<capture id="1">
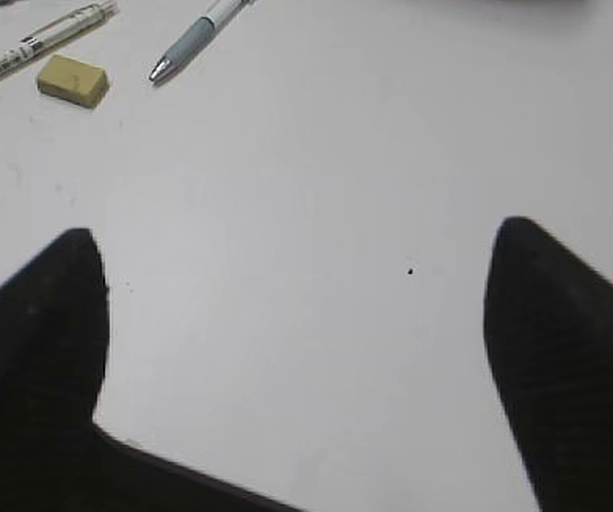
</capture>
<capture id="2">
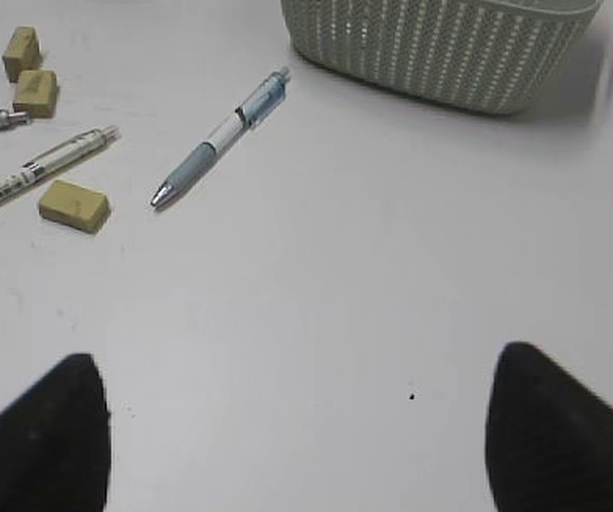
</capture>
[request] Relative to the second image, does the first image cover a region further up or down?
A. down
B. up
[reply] A.
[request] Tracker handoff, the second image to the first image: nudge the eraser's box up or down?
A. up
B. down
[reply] A.
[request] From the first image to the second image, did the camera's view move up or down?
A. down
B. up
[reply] B.
